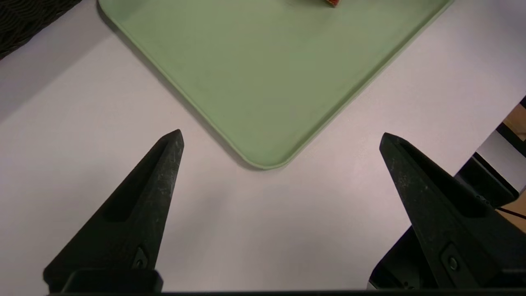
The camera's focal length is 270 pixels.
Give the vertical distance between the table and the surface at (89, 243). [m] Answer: ~0.200 m
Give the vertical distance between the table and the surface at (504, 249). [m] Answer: ~0.210 m
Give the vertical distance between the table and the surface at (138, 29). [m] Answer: ~0.000 m
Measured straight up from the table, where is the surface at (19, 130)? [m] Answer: ~0.000 m
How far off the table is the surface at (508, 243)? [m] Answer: ~0.208 m
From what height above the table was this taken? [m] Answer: ~0.273 m
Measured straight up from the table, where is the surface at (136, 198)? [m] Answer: ~0.187 m
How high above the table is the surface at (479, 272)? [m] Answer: ~0.207 m
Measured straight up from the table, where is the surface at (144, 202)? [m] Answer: ~0.189 m
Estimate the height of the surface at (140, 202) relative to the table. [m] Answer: ~0.189 m
